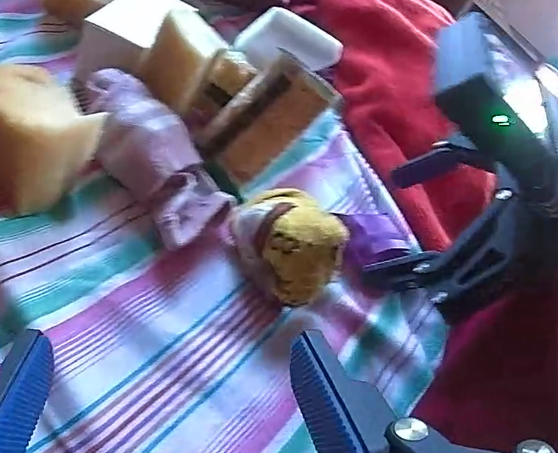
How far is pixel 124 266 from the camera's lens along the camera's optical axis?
0.233 meters

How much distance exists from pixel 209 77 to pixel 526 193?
20.0 cm

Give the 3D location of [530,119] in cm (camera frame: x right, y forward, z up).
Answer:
(10.9, 17.2, 4.3)

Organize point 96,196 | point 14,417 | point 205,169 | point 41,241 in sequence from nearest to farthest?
point 14,417 < point 41,241 < point 96,196 < point 205,169

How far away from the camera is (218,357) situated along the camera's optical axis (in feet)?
0.764

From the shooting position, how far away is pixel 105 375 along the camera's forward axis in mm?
194

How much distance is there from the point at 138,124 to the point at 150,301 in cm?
9.8

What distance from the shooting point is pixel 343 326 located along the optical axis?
11.31 inches

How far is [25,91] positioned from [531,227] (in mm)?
264

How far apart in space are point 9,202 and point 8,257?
0.107 ft

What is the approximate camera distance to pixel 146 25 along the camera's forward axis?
296mm

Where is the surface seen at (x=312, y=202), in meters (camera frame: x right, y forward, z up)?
(0.019, 0.265, 0.013)

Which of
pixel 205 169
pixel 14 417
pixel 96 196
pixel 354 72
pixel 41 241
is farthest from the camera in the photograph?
pixel 354 72

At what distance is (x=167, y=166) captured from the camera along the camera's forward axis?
9.65 inches

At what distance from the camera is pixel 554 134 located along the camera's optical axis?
182 millimetres

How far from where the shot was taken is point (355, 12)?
17.76 inches

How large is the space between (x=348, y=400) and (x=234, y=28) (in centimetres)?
44.0

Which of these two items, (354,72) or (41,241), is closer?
(41,241)

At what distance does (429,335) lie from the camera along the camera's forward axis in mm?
322

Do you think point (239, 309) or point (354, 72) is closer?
point (239, 309)

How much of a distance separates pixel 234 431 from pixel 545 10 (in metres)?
2.969

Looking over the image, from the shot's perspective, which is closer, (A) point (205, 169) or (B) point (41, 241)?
(B) point (41, 241)

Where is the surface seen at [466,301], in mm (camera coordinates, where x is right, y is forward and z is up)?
(100, 228, -39)
